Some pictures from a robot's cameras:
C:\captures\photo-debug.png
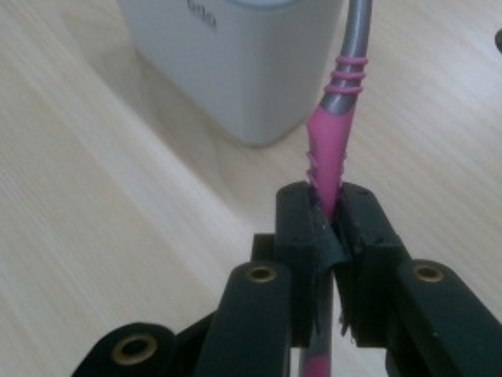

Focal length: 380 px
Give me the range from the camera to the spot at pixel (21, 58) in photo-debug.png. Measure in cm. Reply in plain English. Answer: The estimated depth of the spot at pixel (21, 58) in photo-debug.png from the camera is 29.0 cm.
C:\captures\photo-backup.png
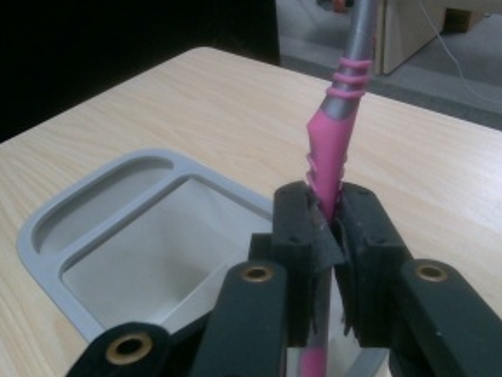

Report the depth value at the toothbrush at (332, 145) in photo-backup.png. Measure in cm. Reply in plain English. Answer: The range from the camera to the toothbrush at (332, 145) in photo-backup.png is 9.0 cm.
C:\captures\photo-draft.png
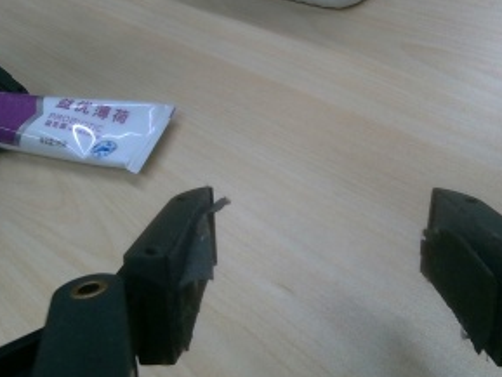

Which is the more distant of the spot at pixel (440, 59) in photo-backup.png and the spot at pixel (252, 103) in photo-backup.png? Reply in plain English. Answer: Of the spot at pixel (440, 59) in photo-backup.png and the spot at pixel (252, 103) in photo-backup.png, the more distant from the viewpoint is the spot at pixel (440, 59) in photo-backup.png.
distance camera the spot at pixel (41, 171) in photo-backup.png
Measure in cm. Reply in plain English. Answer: From the lens, the spot at pixel (41, 171) in photo-backup.png is about 40.0 cm away.
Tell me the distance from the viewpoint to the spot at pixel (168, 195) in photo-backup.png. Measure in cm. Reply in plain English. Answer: The scene depth at the spot at pixel (168, 195) in photo-backup.png is 17.3 cm.
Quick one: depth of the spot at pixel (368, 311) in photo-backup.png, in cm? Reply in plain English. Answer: The depth of the spot at pixel (368, 311) in photo-backup.png is 7.5 cm.
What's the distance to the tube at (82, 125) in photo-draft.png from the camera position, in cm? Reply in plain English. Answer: The distance from the camera to the tube at (82, 125) in photo-draft.png comes out to 20.2 cm.
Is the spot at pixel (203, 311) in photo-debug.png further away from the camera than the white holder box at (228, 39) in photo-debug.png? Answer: yes
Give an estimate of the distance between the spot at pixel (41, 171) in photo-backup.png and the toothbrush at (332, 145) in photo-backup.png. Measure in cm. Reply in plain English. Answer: Measured point to point, the spot at pixel (41, 171) in photo-backup.png and the toothbrush at (332, 145) in photo-backup.png are 38.7 cm apart.
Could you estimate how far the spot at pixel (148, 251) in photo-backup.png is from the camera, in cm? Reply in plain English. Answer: From the lens, the spot at pixel (148, 251) in photo-backup.png is about 18.0 cm away.
